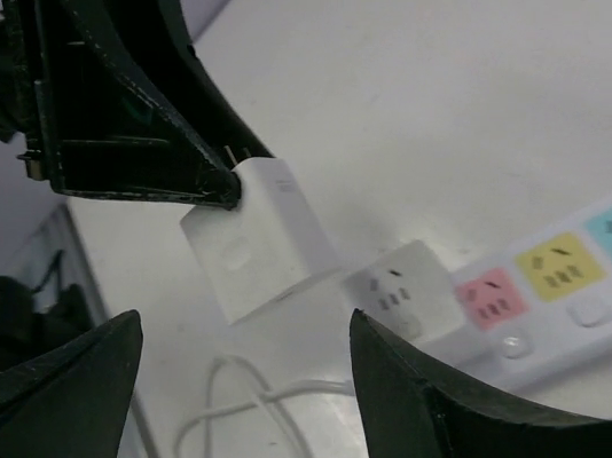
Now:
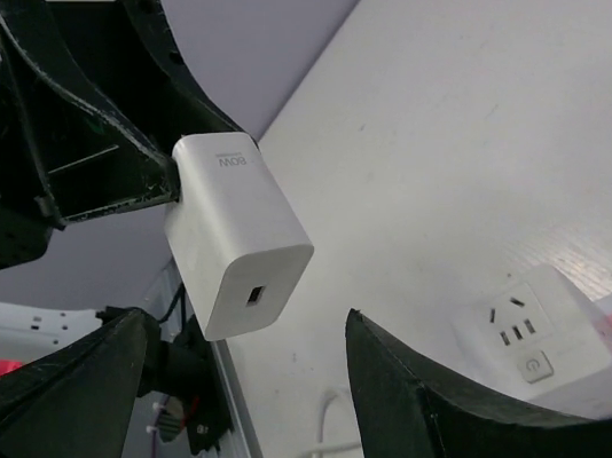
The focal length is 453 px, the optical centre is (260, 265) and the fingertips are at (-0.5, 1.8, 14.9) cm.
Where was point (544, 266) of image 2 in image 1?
[417, 243]
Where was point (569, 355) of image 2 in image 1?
[433, 318]
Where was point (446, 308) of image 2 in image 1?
[336, 276]
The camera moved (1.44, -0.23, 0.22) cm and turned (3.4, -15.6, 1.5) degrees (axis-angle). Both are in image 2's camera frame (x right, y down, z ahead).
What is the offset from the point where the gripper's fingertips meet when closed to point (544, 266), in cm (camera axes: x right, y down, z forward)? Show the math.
Match in image 1: (417, 243)
Lens distortion: small, but the shift is too small to rely on once the turn is undone
Depth by eye ≈ 22.2 cm
Right of the camera ≈ 14.1 cm
Down from the camera ≈ 0.0 cm
From the fingertips = (right, down, depth) - fingertips = (14.1, 0.0, 22.2) - (-0.5, 1.8, 14.9) = (14.6, -1.8, 7.3) cm
Between the fingers? no
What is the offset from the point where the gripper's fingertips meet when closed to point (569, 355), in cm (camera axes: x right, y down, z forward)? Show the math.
Match in image 1: (433, 318)
Lens distortion: small, but the shift is too small to rely on once the turn is undone
Depth by eye ≈ 19.8 cm
Right of the camera ≈ 13.7 cm
Down from the camera ≈ 4.0 cm
From the fingertips = (right, down, depth) - fingertips = (13.7, 4.0, 19.8) - (-0.5, 1.8, 14.9) = (14.2, 2.2, 4.9) cm
Between the fingers? no
